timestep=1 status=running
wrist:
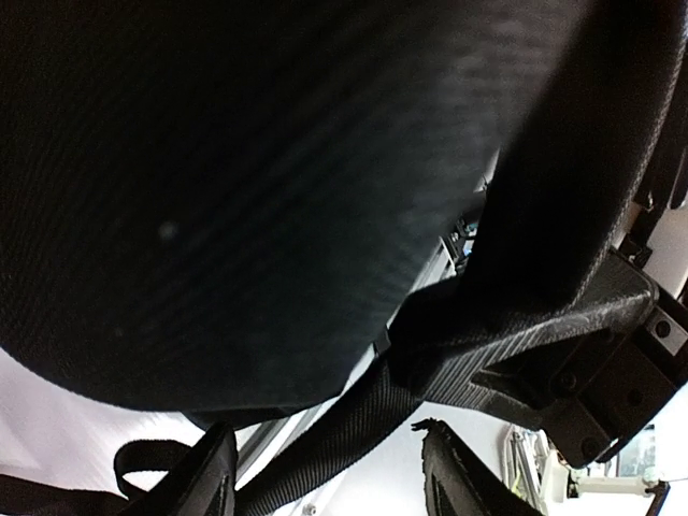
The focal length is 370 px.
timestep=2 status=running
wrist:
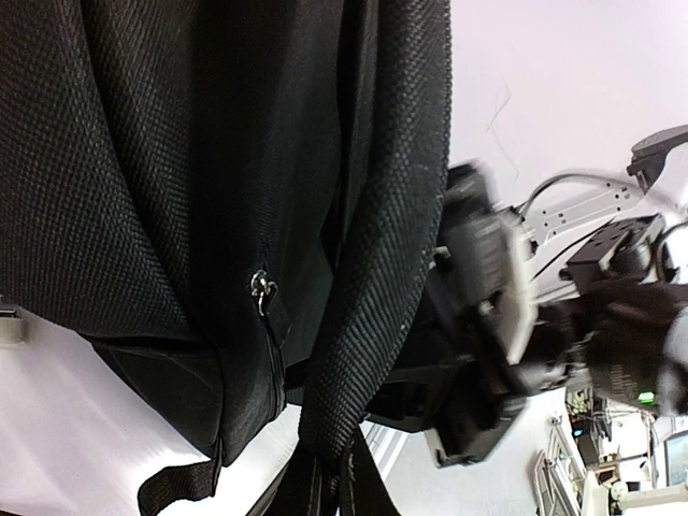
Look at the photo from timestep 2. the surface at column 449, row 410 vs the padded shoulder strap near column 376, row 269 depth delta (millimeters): 94
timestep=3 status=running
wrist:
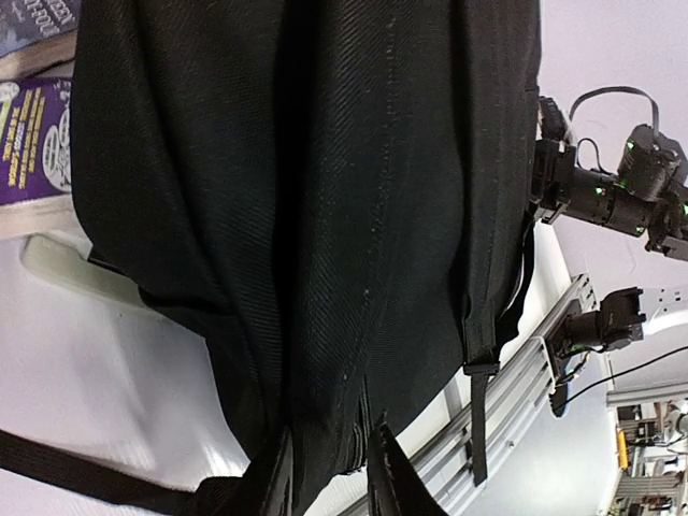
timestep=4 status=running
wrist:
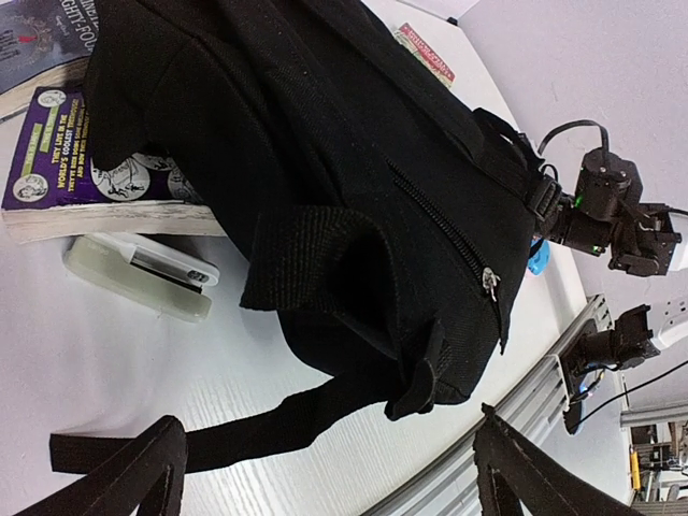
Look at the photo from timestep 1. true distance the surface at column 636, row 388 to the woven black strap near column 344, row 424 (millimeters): 95
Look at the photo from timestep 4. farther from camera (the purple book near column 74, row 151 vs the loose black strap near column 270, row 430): purple book
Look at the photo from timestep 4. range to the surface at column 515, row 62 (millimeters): 699
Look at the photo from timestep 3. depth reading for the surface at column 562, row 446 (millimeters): 472
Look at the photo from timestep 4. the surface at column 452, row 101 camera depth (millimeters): 265
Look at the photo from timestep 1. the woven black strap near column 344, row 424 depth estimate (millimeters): 85
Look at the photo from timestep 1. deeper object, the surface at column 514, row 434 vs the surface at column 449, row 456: surface at column 514, row 434
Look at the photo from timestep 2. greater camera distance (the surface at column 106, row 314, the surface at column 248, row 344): surface at column 248, row 344
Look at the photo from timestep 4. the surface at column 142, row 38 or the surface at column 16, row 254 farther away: surface at column 16, row 254
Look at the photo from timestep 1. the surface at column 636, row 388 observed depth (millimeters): 84
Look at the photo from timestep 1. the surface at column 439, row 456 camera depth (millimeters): 80
